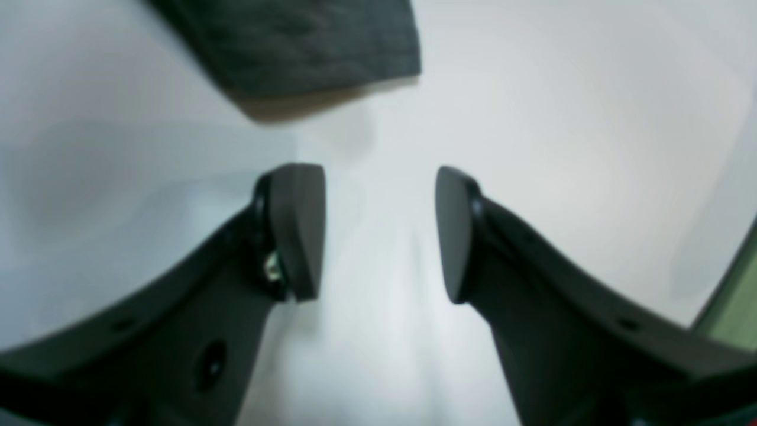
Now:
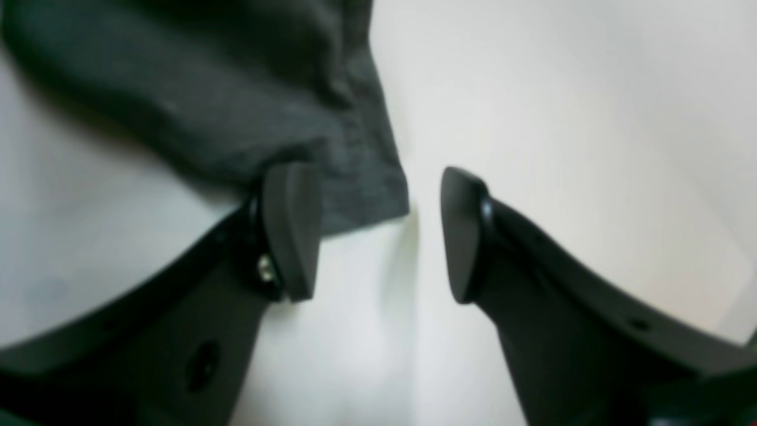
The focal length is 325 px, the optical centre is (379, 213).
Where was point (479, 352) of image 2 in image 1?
[420, 232]
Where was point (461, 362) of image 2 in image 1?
[403, 247]
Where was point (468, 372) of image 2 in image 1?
[415, 257]
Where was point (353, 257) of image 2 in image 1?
[236, 141]
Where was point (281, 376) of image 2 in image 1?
hidden
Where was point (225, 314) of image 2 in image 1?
on the gripper
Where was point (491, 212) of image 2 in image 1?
on the gripper
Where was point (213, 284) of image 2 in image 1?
on the gripper
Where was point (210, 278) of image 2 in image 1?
on the gripper
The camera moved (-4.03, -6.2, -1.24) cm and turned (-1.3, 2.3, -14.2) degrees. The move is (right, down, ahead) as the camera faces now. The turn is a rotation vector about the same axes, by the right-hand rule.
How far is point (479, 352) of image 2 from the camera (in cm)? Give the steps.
Match in image 1: (420, 232)
Lens distortion: small
With the camera's turn undone = (420, 232) rotated by (1.3, -2.3, 14.2) degrees = (402, 232)
Disparity in y = 232 - 352 = -120 px
Pixels from centre = 232 - 213 = 19 px
Depth = (focal length × move down - pixels from centre × move ahead) / disparity = (325 × (-6.2) - 19 × (-1.24)) / (-120) = (-2015 - (-23.56)) / (-120) = -1991.44 / (-120) = 16.6 cm
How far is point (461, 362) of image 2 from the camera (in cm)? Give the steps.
Match in image 1: (403, 247)
Lens distortion: small
With the camera's turn undone = (403, 247) rotated by (1.3, -2.3, 14.2) degrees = (382, 243)
Disparity in y = 243 - 362 = -119 px
Pixels from centre = 243 - 213 = 30 px
Depth = (focal length × move down - pixels from centre × move ahead) / disparity = (325 × (-6.2) - 30 × (-1.24)) / (-119) = (-2015 - (-37.2)) / (-119) = -1977.8 / (-119) = 16.6 cm
